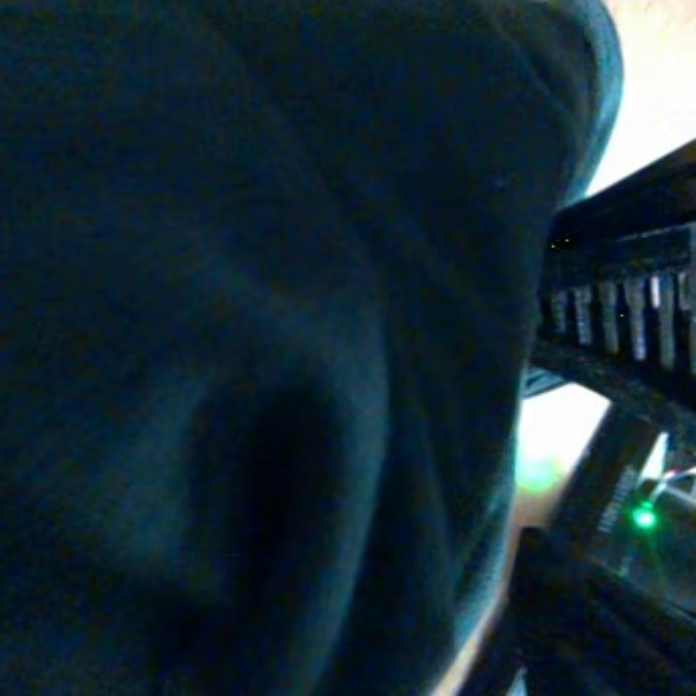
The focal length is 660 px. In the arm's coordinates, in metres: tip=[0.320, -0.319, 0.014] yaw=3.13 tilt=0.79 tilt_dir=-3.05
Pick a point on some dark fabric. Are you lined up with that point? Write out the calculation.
Dark fabric: pixel (82, 256)
Spot straight below the gripper: (254, 565)
Offset right in the image: about -0.021 m
Offset up in the image: about 0.049 m
Image right, in the arm's axes = (cos(yaw), sin(yaw)) = (cos(3.13), sin(3.13)) = (-1.000, 0.012)
Image up, in the arm's axes = (-sin(yaw), cos(yaw)) = (-0.012, -1.000)
Move = offset right * image right + offset up * image up = -0.021 * (-1.000, 0.012) + 0.049 * (-0.012, -1.000) = (0.020, -0.049) m
New position = tip + move = (0.320, -0.319) + (0.020, -0.049) = (0.340, -0.368) m
Distance to move = sqrt(0.020^2 + (-0.049)^2) = 0.053 m
Lined up (within 0.02 m)? 0.053 >= 0.02, so no
